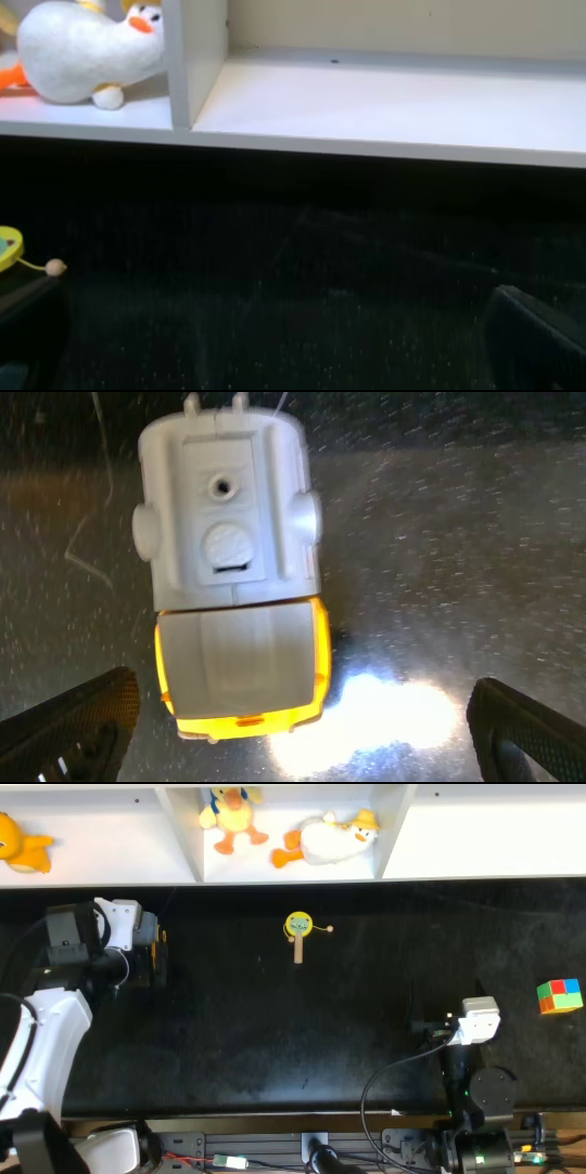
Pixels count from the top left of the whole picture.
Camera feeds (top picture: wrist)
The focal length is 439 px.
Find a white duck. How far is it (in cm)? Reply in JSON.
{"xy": [92, 50], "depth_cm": 31.2}
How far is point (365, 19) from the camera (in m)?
0.454
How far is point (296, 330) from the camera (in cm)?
27.7
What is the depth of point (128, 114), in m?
0.330
